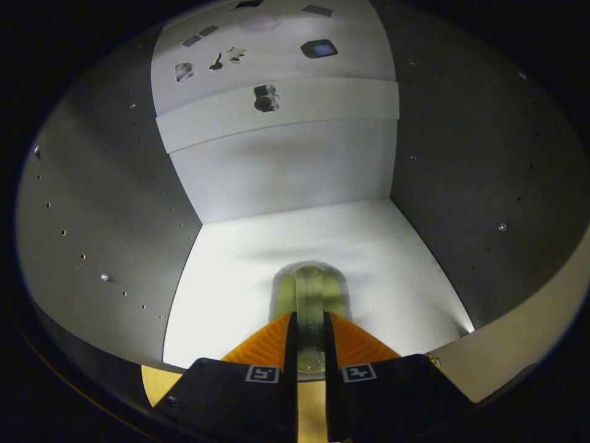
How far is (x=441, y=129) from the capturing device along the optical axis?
0.486ft

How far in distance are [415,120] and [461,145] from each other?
0.282 ft

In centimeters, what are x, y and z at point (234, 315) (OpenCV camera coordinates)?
(-7.0, 11.9, 19.4)

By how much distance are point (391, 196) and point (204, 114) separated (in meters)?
0.319

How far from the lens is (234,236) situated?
30.4cm

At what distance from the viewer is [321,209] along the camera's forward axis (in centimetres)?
32.5

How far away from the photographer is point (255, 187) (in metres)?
0.294

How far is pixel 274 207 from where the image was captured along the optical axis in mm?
321

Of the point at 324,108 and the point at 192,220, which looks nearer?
the point at 324,108

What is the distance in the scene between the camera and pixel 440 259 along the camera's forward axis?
197 mm

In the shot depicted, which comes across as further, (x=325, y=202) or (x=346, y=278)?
(x=325, y=202)

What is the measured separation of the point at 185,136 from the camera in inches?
8.84

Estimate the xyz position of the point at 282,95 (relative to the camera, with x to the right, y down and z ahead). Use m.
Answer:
(-0.019, -0.178, 0.203)

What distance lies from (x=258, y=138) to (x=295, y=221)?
0.500ft

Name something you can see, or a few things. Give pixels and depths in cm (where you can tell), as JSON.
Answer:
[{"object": "side walls", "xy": [109, 208]}, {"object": "cabinet floor", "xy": [392, 258], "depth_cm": 22.8}]

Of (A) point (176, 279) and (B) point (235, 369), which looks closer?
(B) point (235, 369)

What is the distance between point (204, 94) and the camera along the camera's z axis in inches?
7.47

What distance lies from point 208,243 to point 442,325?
343 millimetres
